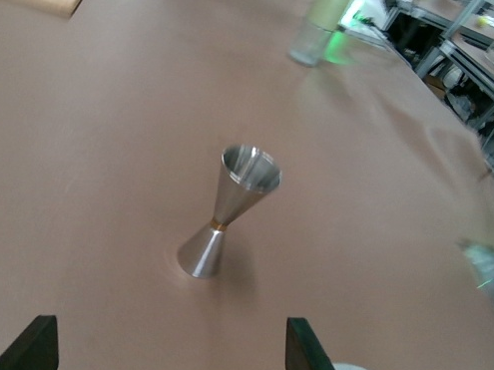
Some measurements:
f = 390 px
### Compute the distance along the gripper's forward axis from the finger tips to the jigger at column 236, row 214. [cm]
13.8

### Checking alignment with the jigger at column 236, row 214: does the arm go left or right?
right

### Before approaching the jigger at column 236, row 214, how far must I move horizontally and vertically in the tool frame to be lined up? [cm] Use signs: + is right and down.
(4.0, -2.2)

